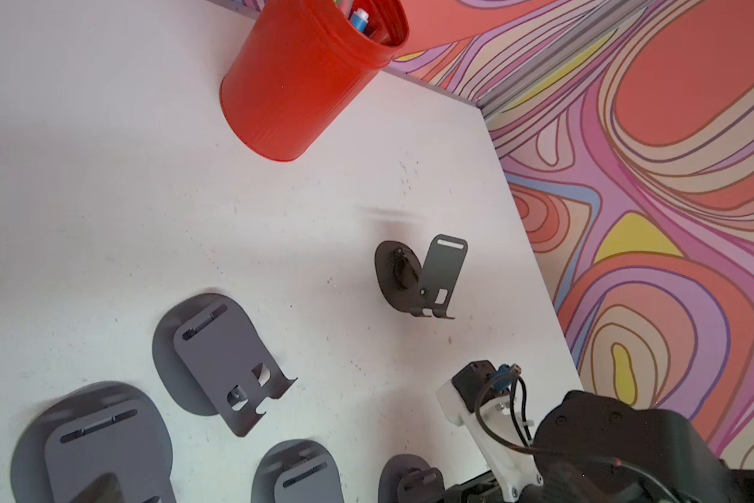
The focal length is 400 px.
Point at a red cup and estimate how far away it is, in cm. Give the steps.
Pixel: (307, 61)
Endpoints: (260, 15), (364, 85)
Span in pixels = sqrt((364 - 260)^2 + (85 - 15)^2) = 125 px
Real span: about 10.1 cm
Depth = focal length * real span / span in pixels = 400 * 10.1 / 125 = 32.3 cm
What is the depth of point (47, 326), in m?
0.251
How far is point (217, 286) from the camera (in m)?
0.329
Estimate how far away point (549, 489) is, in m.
0.092
